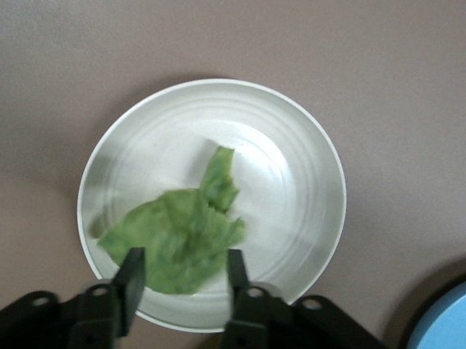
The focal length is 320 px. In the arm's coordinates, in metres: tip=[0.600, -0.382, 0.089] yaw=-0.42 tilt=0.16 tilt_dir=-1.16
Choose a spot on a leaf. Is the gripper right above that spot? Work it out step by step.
Leaf: at (174, 238)
Spot straight below the gripper: (180, 226)
Error right in the image ≈ -0.004 m
Error up in the image ≈ -0.008 m
Image right, in the arm's axes = (cos(yaw), sin(yaw)) = (cos(-0.42), sin(-0.42)) = (0.913, -0.408)
Image up, in the arm's axes = (-sin(yaw), cos(yaw)) = (0.408, 0.913)
Move = error right × image right + error up × image up = -0.004 × (0.913, -0.408) + (-0.008) × (0.408, 0.913) = (-0.007, -0.006) m
Target = tip + move = (0.600, -0.382) + (-0.007, -0.006) = (0.593, -0.388) m
Length of the move = √((-0.007)² + (-0.006)²) = 0.009 m
Lined up (within 0.02 m)? 0.009 < 0.02, so yes
